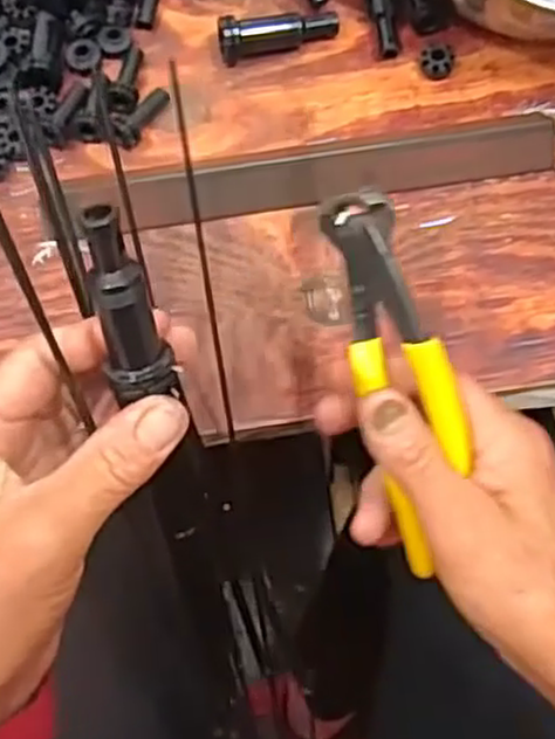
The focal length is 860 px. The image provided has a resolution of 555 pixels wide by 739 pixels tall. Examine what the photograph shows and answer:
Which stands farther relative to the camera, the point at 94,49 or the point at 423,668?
the point at 423,668

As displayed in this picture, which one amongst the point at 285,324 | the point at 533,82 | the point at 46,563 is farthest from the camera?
the point at 533,82

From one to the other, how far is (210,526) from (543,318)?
260mm

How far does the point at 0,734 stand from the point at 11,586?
0.207 feet

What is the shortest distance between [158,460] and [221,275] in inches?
6.26

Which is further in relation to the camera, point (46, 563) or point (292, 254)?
point (292, 254)

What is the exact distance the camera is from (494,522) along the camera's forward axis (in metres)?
0.319

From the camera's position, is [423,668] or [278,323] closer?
[278,323]

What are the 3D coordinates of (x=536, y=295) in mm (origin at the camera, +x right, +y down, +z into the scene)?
(129, -38, 431)

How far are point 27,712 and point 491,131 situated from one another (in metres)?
0.340

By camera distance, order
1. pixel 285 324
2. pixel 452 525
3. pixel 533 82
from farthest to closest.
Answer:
pixel 533 82 → pixel 285 324 → pixel 452 525

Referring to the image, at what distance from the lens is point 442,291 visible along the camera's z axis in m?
0.427

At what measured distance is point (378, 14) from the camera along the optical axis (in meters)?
0.464

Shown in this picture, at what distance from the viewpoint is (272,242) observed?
17.24 inches

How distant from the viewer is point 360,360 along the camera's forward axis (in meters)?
0.350

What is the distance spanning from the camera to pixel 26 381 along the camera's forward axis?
29.6 centimetres

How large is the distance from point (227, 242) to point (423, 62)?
0.485 ft

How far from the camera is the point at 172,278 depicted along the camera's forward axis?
1.394ft

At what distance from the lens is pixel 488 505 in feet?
1.053

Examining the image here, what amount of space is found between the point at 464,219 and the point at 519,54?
110mm

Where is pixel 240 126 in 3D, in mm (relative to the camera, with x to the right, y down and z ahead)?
(-20, -131, 452)

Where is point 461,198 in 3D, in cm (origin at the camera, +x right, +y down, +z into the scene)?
(9.6, -9.0, 44.5)

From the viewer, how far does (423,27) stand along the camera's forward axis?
462 millimetres
